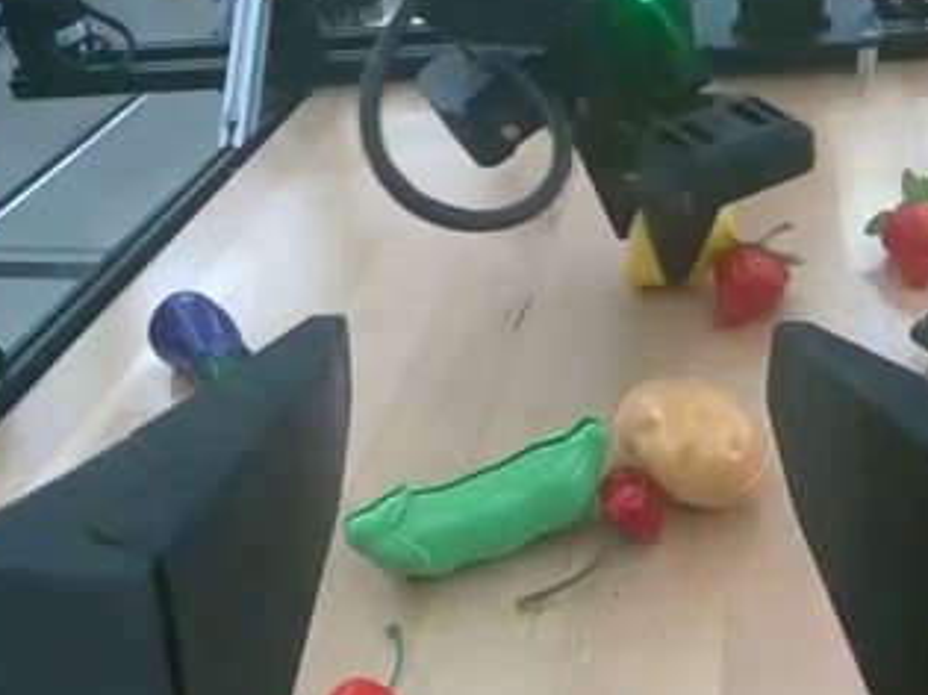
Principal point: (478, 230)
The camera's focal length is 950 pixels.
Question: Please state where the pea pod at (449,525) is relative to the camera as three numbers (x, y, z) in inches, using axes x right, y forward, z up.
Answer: (-0.3, 12.3, -4.0)

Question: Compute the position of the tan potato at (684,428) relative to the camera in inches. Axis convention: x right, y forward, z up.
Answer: (2.8, 12.7, -2.8)

